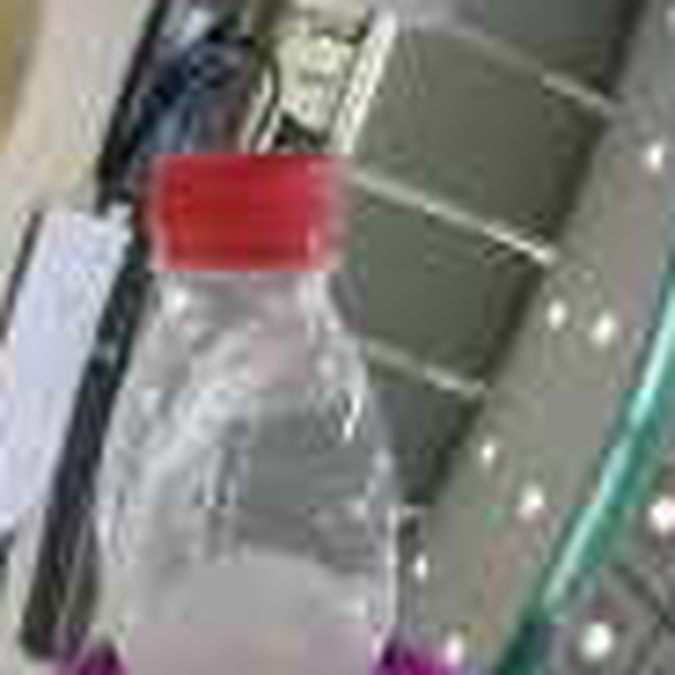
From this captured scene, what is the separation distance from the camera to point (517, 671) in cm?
352.0

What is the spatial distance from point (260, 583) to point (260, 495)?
14 mm

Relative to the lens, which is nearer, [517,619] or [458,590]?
[517,619]

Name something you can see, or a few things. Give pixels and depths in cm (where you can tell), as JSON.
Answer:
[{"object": "red screw cap", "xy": [238, 209], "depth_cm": 8.9}, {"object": "water bottle", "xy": [253, 561]}]

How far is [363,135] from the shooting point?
15.938 feet

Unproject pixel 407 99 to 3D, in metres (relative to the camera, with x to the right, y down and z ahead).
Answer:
(0.581, -1.864, 4.769)

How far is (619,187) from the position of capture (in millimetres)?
4268

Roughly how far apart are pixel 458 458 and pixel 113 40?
5.599 metres

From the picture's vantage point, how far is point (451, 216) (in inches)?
200.99

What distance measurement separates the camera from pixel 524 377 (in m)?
4.956

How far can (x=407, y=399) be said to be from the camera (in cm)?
561.7

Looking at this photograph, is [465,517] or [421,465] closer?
[465,517]

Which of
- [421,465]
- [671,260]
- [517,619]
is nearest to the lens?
[671,260]

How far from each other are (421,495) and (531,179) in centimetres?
303.3

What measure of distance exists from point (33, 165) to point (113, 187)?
0.138 metres

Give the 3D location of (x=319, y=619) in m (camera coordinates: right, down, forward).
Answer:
(-0.002, 0.044, 0.093)

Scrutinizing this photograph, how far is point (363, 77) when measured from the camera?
4694 mm

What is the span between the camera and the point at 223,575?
0.090 m
